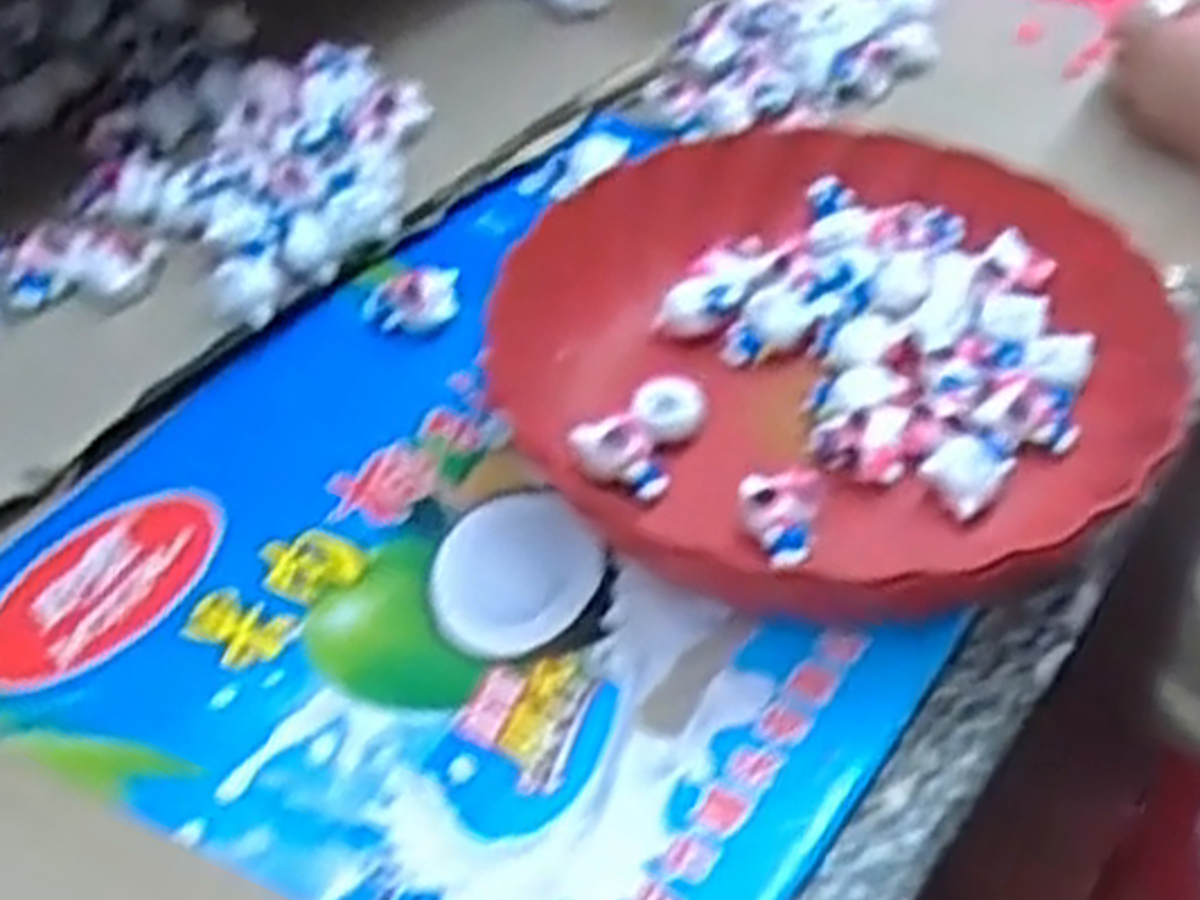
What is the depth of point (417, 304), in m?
0.60
